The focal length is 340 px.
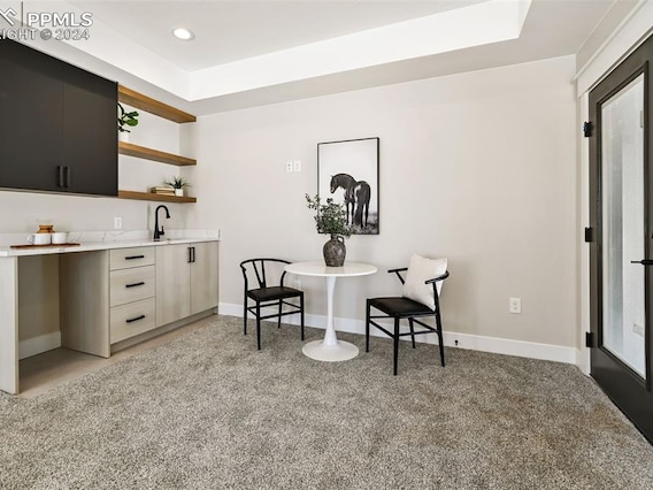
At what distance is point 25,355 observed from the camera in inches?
104

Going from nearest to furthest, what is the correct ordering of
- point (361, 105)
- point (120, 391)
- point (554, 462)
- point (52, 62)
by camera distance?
point (554, 462), point (120, 391), point (52, 62), point (361, 105)

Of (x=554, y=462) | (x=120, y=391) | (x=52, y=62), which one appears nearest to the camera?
(x=554, y=462)

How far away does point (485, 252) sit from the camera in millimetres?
2897

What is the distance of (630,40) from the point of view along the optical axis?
1.85m

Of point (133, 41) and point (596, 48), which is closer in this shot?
point (596, 48)

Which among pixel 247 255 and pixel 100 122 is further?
pixel 247 255

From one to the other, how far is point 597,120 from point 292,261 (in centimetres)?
270

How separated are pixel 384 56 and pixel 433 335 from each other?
236 centimetres

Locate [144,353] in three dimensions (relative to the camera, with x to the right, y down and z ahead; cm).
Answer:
(-149, 89, 275)

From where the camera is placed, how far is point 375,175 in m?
3.20

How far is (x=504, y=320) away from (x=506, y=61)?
6.76 ft

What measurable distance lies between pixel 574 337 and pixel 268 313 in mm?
2752

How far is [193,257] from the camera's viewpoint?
360 cm

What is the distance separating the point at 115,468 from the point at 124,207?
2695 mm

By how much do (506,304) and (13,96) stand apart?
3946 mm

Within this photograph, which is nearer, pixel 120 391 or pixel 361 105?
pixel 120 391

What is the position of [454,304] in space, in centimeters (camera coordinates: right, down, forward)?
(110, 51, 299)

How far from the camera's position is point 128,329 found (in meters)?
2.82

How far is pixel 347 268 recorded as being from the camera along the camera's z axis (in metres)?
2.77

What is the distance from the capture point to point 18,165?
2.30 metres

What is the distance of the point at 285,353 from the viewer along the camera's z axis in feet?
9.09

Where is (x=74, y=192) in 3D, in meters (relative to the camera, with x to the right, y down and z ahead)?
(-2.05, -0.42, 2.71)
